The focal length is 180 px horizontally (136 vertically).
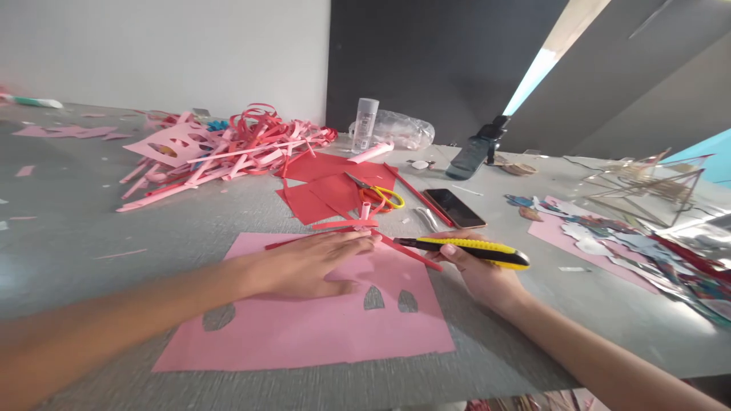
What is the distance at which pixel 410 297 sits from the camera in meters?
0.25

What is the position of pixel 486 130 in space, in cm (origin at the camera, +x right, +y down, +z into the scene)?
(31.5, -25.6, 46.0)

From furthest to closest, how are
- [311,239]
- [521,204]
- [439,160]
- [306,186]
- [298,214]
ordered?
1. [439,160]
2. [521,204]
3. [306,186]
4. [298,214]
5. [311,239]

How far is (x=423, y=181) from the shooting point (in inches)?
20.71

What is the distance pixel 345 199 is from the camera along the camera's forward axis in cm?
39.4

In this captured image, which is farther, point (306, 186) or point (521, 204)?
point (521, 204)

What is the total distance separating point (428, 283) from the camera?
0.27 m

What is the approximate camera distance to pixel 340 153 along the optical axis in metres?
0.63

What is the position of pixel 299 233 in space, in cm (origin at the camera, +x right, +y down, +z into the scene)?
(-11.3, 6.4, 31.4)

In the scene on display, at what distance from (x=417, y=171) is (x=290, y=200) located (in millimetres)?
407

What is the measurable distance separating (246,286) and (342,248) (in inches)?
4.76

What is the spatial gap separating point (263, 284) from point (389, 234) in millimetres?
219

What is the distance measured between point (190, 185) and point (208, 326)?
329mm

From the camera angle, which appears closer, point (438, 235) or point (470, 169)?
point (438, 235)

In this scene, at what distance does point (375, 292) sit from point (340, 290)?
0.168ft

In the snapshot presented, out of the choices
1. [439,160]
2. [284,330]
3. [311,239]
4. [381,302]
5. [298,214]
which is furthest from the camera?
[439,160]

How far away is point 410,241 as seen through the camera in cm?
27.4

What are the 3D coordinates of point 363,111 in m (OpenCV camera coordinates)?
(0.000, -0.361, 0.518)

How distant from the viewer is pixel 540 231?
0.42 meters

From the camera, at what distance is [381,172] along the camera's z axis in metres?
0.54

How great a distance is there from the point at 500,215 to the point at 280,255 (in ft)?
1.62

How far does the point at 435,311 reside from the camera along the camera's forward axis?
0.780 ft

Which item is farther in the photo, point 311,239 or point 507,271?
point 311,239
